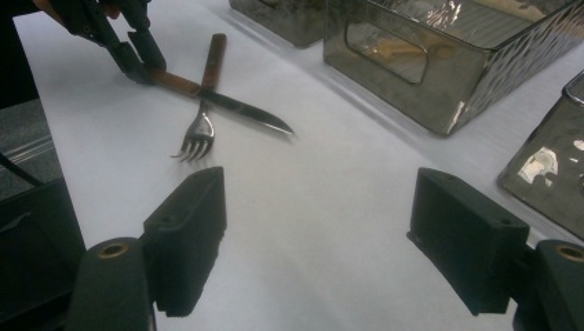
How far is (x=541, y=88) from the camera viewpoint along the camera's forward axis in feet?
0.897

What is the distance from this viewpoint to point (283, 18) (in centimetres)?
32.2

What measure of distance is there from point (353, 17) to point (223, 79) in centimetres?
13.4

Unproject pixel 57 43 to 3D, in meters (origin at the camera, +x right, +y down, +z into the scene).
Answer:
(-0.276, -0.144, 0.349)

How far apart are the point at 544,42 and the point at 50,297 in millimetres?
440

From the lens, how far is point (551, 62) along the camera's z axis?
294 millimetres

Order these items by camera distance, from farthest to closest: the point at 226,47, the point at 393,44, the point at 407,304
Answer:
the point at 226,47
the point at 393,44
the point at 407,304

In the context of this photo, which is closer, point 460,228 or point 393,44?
point 460,228

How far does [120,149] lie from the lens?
240 mm

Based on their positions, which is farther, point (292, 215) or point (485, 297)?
point (292, 215)

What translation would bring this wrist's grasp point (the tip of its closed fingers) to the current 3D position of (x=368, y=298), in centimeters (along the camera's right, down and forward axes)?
(3.3, 6.6, 5.1)

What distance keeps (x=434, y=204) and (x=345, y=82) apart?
22.0 centimetres

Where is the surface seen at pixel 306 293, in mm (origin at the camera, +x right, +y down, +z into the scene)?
(8, 71, 166)

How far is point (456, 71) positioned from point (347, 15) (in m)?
0.104

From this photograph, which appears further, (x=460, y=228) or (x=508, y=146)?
(x=508, y=146)

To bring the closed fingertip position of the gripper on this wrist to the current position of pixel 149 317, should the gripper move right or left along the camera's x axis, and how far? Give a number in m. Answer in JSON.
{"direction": "left", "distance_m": 0.032}

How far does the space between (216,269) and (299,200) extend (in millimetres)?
68

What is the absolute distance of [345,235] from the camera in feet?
0.615

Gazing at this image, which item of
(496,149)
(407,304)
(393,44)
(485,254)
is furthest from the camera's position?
(393,44)

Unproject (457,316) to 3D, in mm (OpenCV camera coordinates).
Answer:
(88, 79, 156)

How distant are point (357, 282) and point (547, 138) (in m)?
0.133

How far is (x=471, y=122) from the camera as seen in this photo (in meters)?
0.248

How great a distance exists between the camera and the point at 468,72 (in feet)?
0.630

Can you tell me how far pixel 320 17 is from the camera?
1.026 ft

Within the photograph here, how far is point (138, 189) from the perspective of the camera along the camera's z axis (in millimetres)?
214

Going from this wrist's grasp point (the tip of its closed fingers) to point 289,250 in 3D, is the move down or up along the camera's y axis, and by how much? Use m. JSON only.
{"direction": "down", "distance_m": 0.045}

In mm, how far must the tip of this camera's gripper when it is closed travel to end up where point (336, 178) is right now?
106
